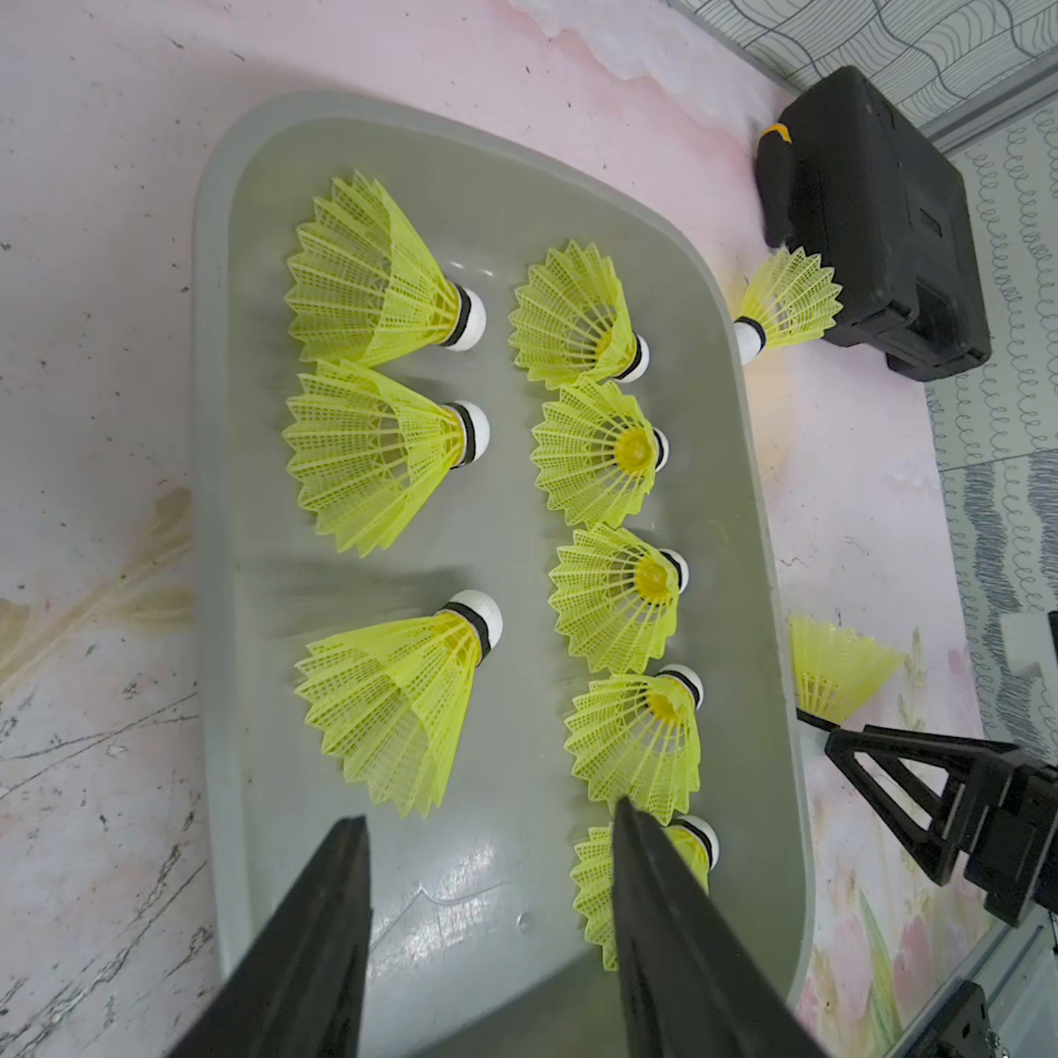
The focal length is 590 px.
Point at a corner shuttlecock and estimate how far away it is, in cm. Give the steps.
Pixel: (573, 339)
Endpoints: (542, 263), (591, 378)
Size in the image = √((591 - 542)² + (378 - 263)²) = 125 px
Real size ≈ 6.0 cm
Distance = focal length × real size / size in the image = 590 × 6.0 / 125 = 28.3 cm
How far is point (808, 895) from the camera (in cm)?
27.3
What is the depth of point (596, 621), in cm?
29.1
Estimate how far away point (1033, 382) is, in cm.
60.2
